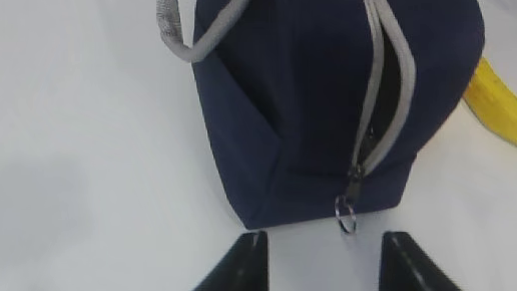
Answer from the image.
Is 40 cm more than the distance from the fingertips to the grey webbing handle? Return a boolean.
True
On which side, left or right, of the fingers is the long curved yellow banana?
right
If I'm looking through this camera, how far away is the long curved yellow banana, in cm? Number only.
46.2
